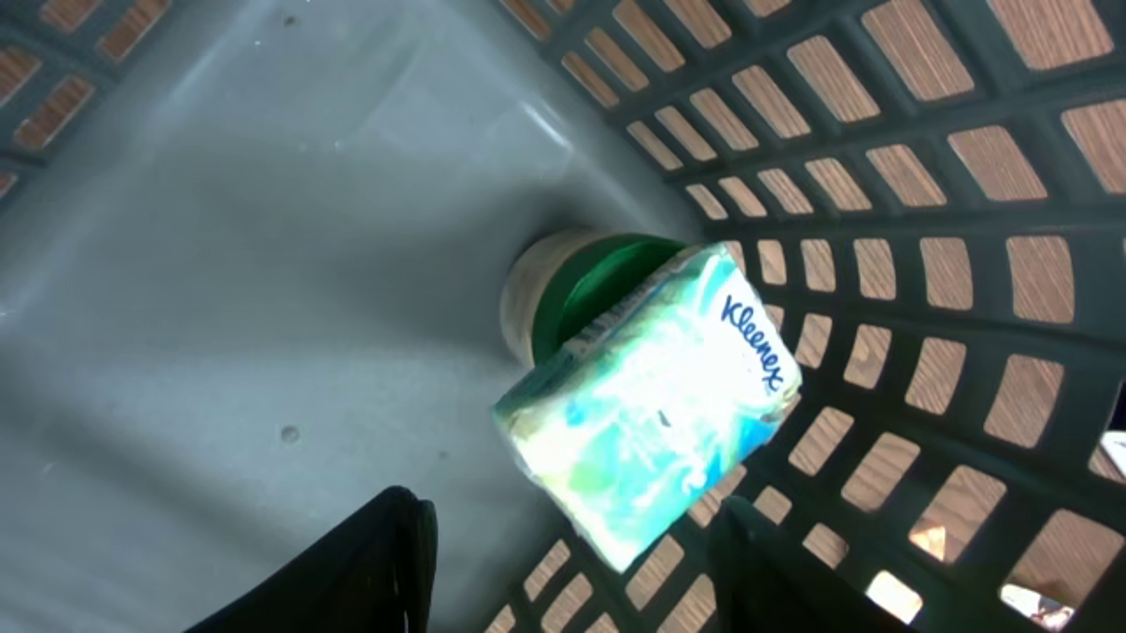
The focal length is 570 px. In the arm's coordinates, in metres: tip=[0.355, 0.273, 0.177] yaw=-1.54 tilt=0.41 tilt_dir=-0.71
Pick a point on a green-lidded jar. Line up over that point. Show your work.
Green-lidded jar: pixel (581, 269)
Where the gripper would land: (508, 430)
Error right in the picture ~ 0.028 m
Error up in the picture ~ 0.036 m
Picture right, in the arm's axes = (cos(yaw), sin(yaw)) = (cos(-1.54), sin(-1.54)) = (0.031, -1.000)
Picture up, in the arm's axes = (-sin(yaw), cos(yaw)) = (1.000, 0.031)
Move = error right * picture right + error up * picture up = 0.028 * (0.031, -1.000) + 0.036 * (1.000, 0.031) = (0.037, -0.027) m
New position = tip + move = (0.355, 0.273) + (0.037, -0.027) = (0.392, 0.246) m
Distance to move = sqrt(0.037**2 + (-0.027)**2) = 0.046 m
Lined up to begin with (within 0.02 m)? 0.046 >= 0.02, so no
